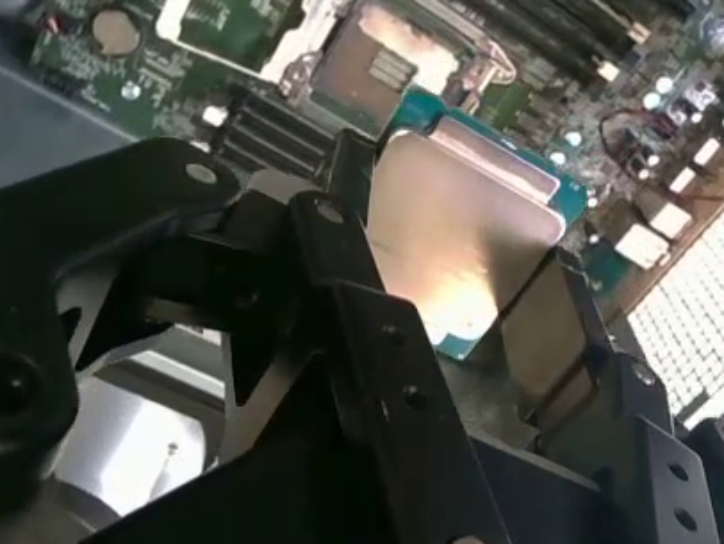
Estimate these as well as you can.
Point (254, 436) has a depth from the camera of 3.8 inches.
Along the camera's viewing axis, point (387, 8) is 12.3 inches out.
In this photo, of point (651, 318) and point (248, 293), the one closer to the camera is point (248, 293).
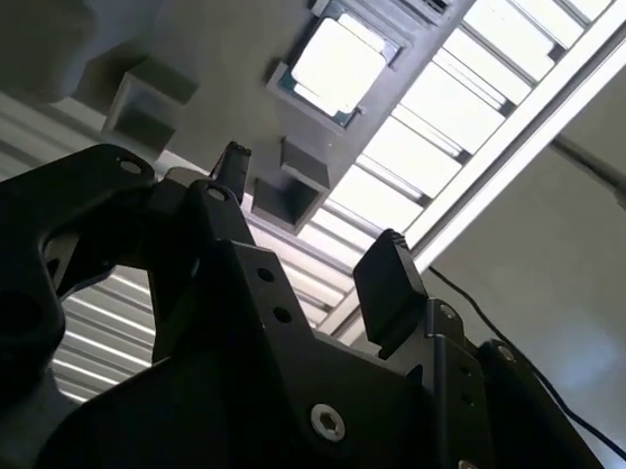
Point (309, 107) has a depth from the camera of 10.2 inches.
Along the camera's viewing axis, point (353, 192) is 12.3 inches out.
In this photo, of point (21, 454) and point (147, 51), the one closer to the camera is point (21, 454).
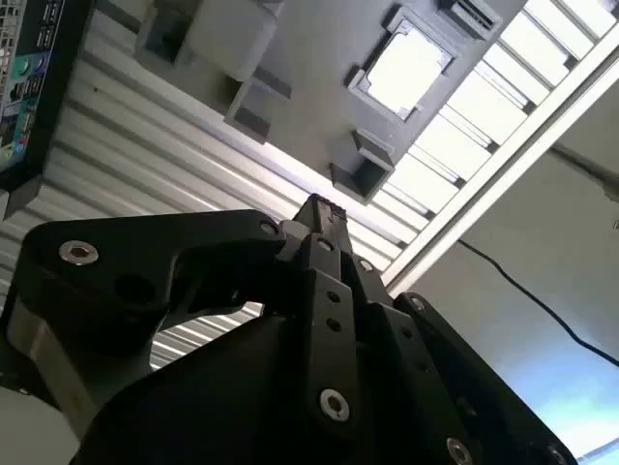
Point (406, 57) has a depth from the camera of 10.6 inches.
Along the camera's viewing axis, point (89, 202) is 13.7 inches out.
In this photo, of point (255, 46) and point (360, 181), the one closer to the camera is point (255, 46).
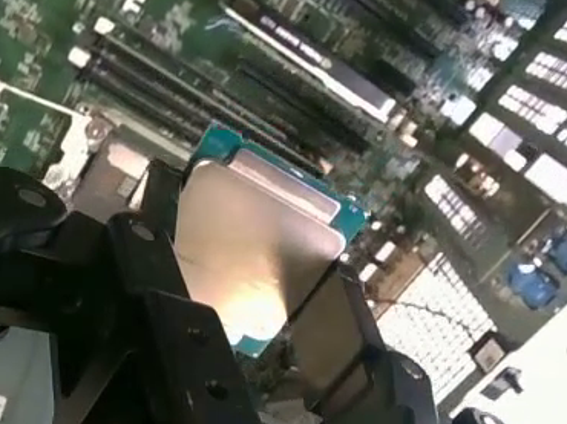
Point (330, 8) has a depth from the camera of 13.1 inches.
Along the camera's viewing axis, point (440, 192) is 13.9 inches out.
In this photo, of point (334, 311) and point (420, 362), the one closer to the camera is point (334, 311).
